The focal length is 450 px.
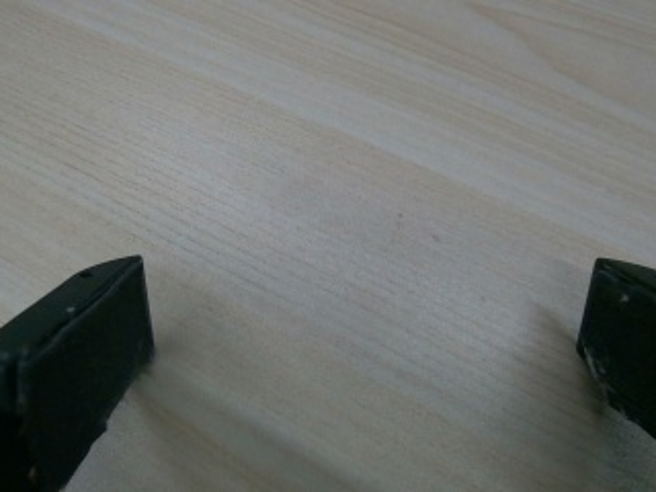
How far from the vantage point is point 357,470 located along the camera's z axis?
89 millimetres

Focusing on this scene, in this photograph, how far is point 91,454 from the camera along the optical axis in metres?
0.088

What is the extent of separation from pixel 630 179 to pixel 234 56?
119mm

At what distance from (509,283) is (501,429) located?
3.3 cm

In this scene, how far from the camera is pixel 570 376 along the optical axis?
97mm

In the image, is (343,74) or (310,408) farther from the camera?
(343,74)

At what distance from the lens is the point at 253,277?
10.6cm

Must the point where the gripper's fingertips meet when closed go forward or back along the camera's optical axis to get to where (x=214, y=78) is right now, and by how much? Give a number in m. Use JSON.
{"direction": "forward", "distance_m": 0.022}

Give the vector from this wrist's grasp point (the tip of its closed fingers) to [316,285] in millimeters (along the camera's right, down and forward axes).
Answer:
(-11, 3, -7)

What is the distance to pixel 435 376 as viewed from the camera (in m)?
0.097

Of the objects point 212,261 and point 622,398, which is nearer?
point 622,398

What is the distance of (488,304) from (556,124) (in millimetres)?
61

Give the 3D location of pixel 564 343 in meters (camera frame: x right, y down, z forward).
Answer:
(0.053, 0.022, 0.100)

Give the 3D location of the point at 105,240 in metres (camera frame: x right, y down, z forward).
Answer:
(-0.055, -0.001, 0.109)

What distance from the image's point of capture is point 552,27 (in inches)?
5.72

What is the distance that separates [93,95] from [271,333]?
0.298ft

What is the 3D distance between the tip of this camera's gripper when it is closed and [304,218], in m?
0.020

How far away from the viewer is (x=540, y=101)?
0.131 m

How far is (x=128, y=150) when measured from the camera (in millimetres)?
122

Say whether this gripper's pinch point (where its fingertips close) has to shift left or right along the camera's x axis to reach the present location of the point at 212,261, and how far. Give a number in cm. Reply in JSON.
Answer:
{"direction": "left", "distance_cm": 3.6}

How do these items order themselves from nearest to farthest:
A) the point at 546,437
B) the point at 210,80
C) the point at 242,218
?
the point at 546,437
the point at 242,218
the point at 210,80

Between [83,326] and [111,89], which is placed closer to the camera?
[83,326]

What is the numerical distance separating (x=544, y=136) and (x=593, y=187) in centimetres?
2.0

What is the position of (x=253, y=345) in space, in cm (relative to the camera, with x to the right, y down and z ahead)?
(-1.7, 2.2, 9.9)

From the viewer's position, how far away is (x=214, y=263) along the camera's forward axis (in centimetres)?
10.8

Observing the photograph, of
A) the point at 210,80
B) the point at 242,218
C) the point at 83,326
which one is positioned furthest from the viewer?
the point at 210,80

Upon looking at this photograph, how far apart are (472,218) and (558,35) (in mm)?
78
